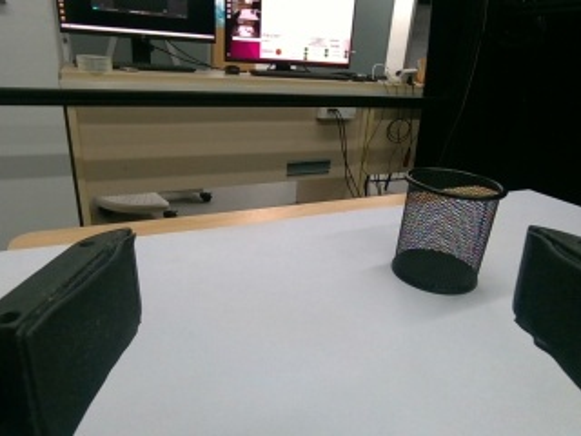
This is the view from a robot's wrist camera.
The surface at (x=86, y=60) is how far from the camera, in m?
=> 1.23 meters
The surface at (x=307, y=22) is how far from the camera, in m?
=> 1.80 meters
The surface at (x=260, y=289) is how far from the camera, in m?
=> 0.35 meters
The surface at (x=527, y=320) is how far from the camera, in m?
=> 0.09 meters
